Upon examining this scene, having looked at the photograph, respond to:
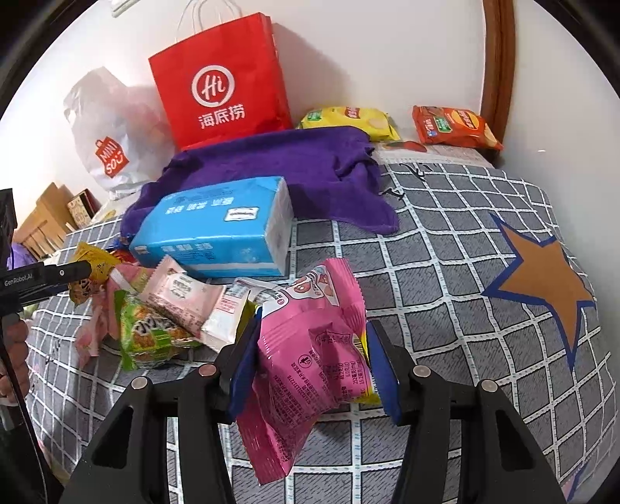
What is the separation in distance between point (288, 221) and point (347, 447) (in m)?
0.199

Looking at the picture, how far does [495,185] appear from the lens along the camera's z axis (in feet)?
0.884

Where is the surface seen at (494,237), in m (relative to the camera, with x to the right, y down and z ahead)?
(0.194, -0.029, 0.204)

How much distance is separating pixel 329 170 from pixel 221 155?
0.766 ft

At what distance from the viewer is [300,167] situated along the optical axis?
0.327 m

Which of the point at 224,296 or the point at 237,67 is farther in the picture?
the point at 237,67

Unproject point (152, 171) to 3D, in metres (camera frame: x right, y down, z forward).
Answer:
(-0.348, -0.198, 0.398)

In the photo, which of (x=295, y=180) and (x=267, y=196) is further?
(x=295, y=180)

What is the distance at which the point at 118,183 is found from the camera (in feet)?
1.266

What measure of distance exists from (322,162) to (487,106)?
44.4 cm

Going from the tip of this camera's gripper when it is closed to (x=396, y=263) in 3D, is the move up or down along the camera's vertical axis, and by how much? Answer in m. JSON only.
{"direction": "up", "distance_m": 0.037}

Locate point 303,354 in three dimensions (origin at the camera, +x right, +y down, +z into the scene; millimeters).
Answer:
(-5, 37, 94)

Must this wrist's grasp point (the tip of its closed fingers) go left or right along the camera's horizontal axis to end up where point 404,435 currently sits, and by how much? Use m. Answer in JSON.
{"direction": "right", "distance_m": 0.053}

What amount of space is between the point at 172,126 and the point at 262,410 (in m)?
0.502

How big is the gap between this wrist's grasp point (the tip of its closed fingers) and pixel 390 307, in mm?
74

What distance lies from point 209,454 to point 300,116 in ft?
1.796

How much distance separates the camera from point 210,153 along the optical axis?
39.7 cm

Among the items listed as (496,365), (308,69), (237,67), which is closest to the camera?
(496,365)

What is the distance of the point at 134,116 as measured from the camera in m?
0.303

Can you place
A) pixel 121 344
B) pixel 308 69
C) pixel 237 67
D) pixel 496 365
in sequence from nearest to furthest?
pixel 496 365 → pixel 121 344 → pixel 237 67 → pixel 308 69

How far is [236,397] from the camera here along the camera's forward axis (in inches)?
2.75

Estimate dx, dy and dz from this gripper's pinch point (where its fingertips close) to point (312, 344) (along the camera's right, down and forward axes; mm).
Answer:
(-2, -3, -33)

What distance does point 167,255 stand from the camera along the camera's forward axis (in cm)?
18.9

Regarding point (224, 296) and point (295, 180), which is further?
point (295, 180)

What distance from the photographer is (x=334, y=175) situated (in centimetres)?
29.4

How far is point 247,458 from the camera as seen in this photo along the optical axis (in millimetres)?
112

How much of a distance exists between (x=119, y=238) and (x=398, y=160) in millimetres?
426
